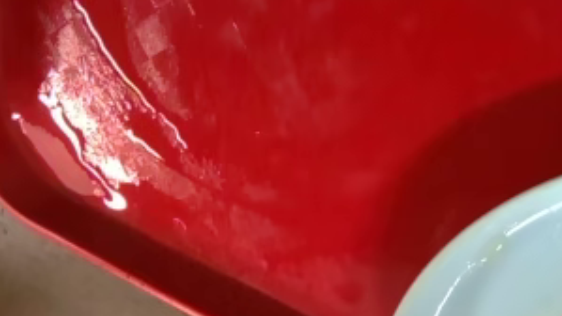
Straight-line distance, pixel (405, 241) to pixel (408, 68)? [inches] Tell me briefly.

Estimated: 2.4 in.

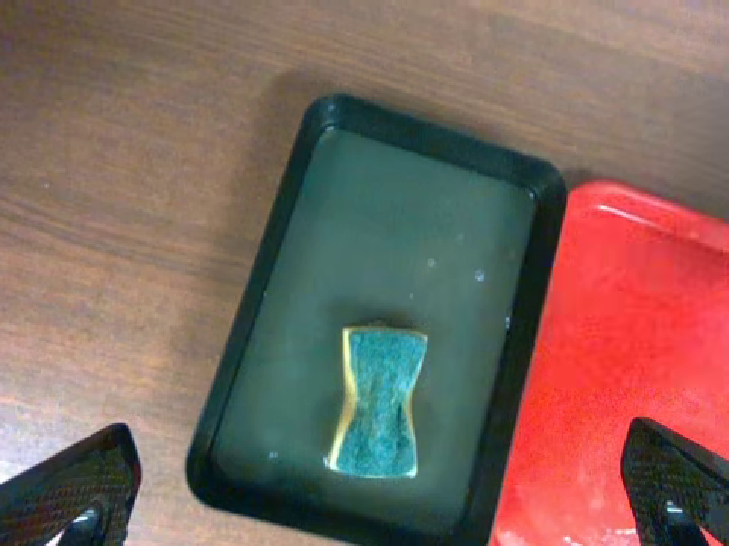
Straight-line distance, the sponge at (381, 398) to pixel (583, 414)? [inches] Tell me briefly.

Estimated: 6.0 in.

